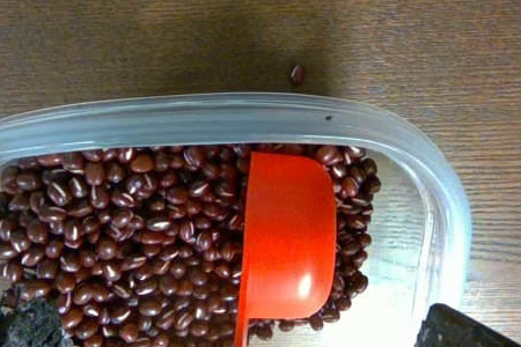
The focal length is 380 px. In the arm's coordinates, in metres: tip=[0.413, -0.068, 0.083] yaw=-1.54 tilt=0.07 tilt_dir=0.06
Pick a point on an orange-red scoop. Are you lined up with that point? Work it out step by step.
Orange-red scoop: pixel (283, 229)
Where the gripper would land: (245, 274)
Error right in the picture ≈ 0.010 m
Error up in the picture ≈ 0.014 m
Picture right, in the arm's axes = (cos(yaw), sin(yaw)) = (cos(-1.54), sin(-1.54)) = (0.031, -1.000)
Picture up, in the arm's axes = (-sin(yaw), cos(yaw)) = (1.000, 0.031)
Move = error right × picture right + error up × picture up = 0.010 × (0.031, -1.000) + 0.014 × (1.000, 0.031) = (0.014, -0.010) m
New position = tip + move = (0.413, -0.068) + (0.014, -0.010) = (0.427, -0.078) m
Length of the move = √(0.014² + (-0.010)²) = 0.017 m
Lined up (within 0.02 m)? 0.017 < 0.02, so yes
